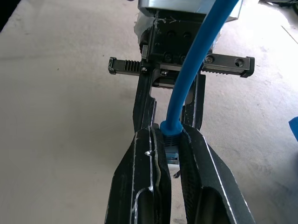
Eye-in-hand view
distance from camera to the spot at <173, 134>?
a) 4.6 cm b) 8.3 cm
b
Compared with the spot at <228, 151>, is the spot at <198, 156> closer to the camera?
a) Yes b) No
a
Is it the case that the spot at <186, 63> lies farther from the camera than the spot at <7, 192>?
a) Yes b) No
b
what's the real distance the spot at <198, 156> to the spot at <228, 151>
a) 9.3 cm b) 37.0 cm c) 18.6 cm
a
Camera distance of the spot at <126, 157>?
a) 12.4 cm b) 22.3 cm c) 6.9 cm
c
